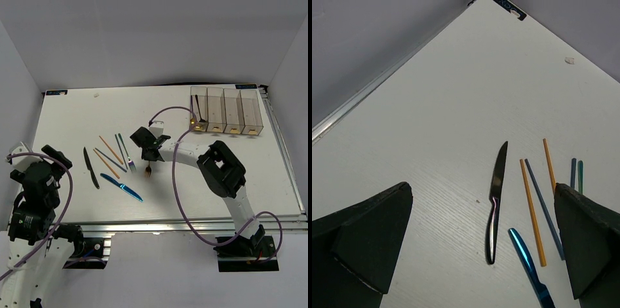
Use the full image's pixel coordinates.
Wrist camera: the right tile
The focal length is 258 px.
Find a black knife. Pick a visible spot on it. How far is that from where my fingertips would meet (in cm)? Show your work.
Where the fingertips would meet: pixel (482, 188), depth ≈ 14.9 cm
Black knife: pixel (496, 203), depth ≈ 43.0 cm
Ahead = object depth - fingertip depth = 43.0 - 14.9 = 28.1 cm
Right of the fingertips ≈ 1.4 cm
Down from the fingertips ≈ 5.6 cm
Total distance = √(ahead² + right² + down²) = √(28.1² + 1.4² + 5.6²) = 28.7 cm
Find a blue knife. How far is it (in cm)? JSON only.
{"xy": [530, 266], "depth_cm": 40.8}
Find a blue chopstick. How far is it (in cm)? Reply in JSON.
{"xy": [543, 207], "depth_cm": 45.7}
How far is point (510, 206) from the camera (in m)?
0.440
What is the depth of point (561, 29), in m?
0.639
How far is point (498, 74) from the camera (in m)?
0.544
